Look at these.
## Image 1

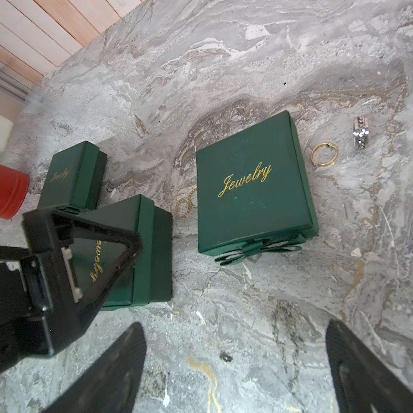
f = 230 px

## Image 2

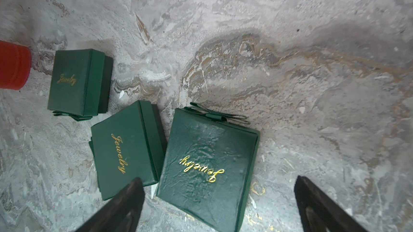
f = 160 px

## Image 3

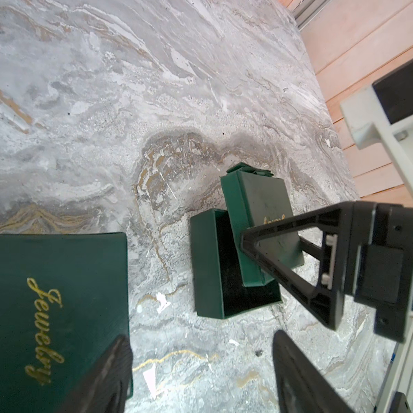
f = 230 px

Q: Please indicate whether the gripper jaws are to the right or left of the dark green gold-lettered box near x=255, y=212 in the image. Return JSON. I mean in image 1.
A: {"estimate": "left"}
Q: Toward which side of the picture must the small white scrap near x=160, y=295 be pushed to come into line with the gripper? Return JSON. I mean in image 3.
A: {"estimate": "right"}
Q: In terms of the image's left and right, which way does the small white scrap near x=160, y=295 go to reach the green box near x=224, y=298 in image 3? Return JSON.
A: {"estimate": "right"}
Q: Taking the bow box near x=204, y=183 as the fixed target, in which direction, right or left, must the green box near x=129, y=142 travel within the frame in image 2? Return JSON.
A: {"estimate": "right"}
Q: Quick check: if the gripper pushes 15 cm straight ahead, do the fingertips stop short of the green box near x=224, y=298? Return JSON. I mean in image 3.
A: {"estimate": false}
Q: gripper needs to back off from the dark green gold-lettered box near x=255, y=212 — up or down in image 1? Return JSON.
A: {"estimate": "down"}
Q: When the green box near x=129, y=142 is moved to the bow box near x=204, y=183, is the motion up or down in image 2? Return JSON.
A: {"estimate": "down"}
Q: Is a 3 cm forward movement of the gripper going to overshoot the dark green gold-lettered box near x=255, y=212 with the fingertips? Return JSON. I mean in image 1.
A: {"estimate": false}
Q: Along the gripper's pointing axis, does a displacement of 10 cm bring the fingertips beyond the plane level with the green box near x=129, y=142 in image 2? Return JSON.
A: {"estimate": true}
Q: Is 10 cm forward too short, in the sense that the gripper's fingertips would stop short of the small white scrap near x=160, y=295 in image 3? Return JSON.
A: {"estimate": false}
